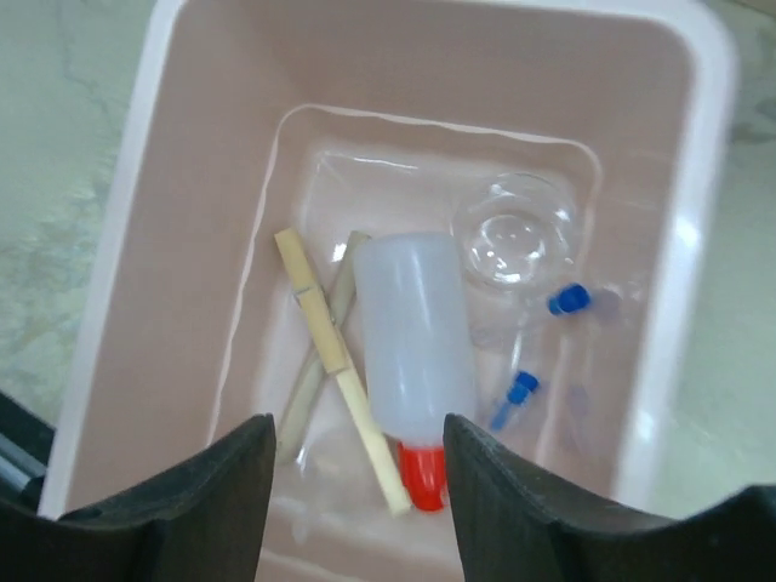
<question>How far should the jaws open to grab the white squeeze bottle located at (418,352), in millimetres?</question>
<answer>57 millimetres.</answer>
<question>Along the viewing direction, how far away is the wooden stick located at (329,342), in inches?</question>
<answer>12.4 inches.</answer>
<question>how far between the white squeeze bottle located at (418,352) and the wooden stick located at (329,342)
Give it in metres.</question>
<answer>0.065 metres.</answer>
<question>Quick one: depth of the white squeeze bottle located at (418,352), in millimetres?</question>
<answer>271 millimetres.</answer>
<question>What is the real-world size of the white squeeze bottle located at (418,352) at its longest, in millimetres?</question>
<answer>146 millimetres.</answer>
